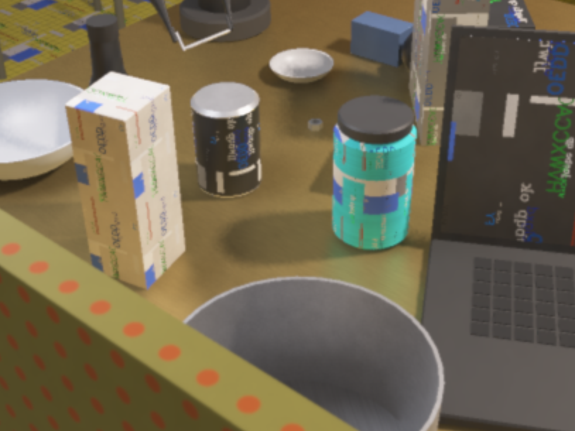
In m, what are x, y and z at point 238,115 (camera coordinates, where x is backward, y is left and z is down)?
(-0.968, 0.052, -0.105)

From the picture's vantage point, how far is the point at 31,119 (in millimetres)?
1153

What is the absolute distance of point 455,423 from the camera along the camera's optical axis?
0.760m

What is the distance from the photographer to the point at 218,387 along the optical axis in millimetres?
266

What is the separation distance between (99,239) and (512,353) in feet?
1.307

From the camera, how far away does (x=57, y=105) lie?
1152 millimetres

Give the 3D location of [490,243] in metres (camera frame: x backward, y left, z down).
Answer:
(-0.936, -0.203, 0.028)

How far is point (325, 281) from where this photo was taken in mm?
736

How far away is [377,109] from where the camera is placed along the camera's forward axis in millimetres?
902

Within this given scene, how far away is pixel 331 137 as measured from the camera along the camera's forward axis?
113.3 centimetres

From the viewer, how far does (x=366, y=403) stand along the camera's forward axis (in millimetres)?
779

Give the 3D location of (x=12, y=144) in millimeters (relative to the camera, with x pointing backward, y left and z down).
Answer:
(-1123, 339, -87)

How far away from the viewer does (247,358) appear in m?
0.771
